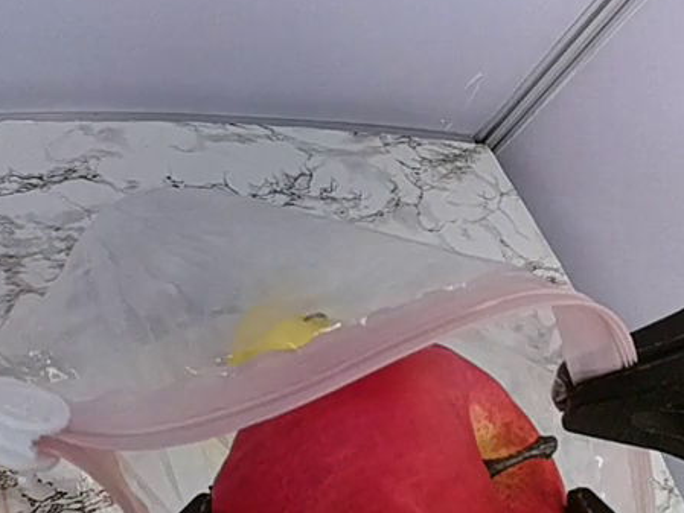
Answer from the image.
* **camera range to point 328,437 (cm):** 8
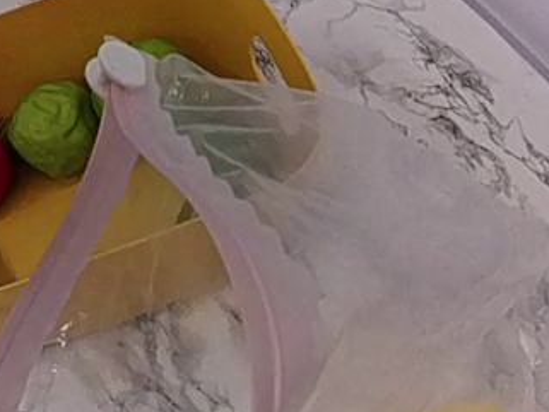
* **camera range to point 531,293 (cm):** 38
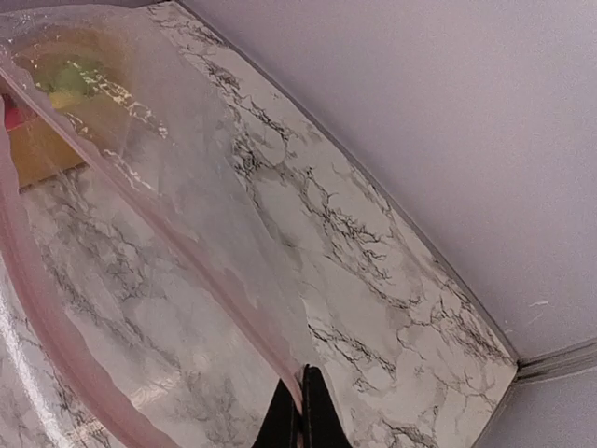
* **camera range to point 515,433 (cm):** 31
